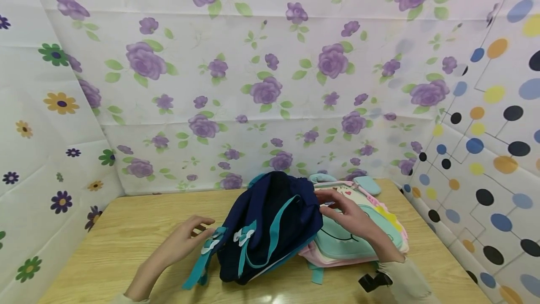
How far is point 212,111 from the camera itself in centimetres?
58.5

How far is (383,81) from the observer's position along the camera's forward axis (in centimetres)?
58.5

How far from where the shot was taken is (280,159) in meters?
0.71

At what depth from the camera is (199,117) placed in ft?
1.94

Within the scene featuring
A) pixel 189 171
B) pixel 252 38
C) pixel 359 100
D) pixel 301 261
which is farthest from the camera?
pixel 189 171

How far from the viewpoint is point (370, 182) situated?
0.75 metres

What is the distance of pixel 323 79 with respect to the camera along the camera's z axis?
559 mm

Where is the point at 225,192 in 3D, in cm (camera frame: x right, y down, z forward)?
(-16.6, 15.8, 74.2)

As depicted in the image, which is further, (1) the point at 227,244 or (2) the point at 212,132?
(2) the point at 212,132

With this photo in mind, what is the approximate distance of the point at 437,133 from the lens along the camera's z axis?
1.931 feet

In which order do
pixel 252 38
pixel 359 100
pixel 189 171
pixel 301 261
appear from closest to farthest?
pixel 252 38
pixel 301 261
pixel 359 100
pixel 189 171

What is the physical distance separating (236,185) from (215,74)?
42.4cm

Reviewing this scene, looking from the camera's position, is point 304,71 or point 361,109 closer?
point 304,71

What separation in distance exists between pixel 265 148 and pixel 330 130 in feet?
0.71

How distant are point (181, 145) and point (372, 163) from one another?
660mm

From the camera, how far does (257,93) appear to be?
0.57 metres

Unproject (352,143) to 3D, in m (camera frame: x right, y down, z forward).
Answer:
(0.270, -0.035, 0.694)

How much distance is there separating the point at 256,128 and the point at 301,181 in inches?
8.94

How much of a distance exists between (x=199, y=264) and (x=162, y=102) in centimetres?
44.6

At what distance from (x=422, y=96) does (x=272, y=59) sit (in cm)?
43.9

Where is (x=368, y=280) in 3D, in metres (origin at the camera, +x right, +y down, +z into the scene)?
(0.190, 0.277, 0.406)

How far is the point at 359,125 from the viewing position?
66.1cm

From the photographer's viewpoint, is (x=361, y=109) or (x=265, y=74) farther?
(x=361, y=109)
